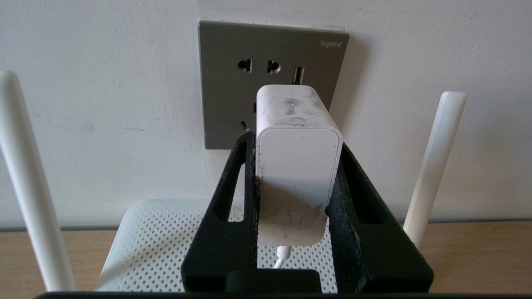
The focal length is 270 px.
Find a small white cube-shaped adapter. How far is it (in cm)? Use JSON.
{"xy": [300, 140], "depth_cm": 8.6}
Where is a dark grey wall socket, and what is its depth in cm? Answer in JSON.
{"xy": [255, 56], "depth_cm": 16.3}
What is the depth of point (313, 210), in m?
0.10
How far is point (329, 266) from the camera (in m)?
0.20
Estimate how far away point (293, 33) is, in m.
0.16
